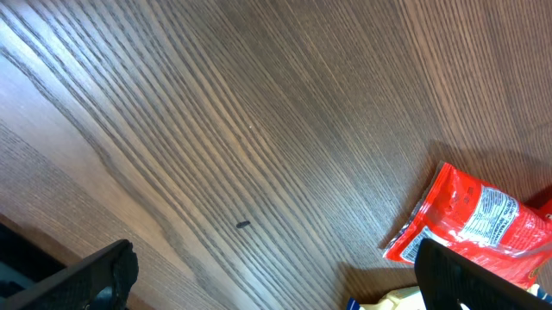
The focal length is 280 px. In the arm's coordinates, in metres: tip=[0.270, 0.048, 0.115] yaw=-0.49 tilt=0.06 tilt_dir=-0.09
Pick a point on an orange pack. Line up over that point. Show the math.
Orange pack: at (467, 215)
Going straight down, the gripper lands at: (266, 128)
Offset right in the image ≈ 0.171 m
Offset up in the image ≈ -0.074 m
Image right, in the arm's axes = (cos(yaw), sin(yaw)) = (cos(-0.49), sin(-0.49)) = (0.882, -0.471)
Image up, in the arm's axes = (-sin(yaw), cos(yaw)) = (0.471, 0.882)
Move = offset right × image right + offset up × image up = 0.171 × (0.882, -0.471) + (-0.074) × (0.471, 0.882) = (0.116, -0.146) m
Goal = tip + move = (0.270, 0.048) + (0.116, -0.146) = (0.386, -0.098) m
Distance to move = √(0.116² + (-0.146)²) = 0.186 m
Already lined up (within 0.02 m)? 0.186 ≥ 0.02, so no
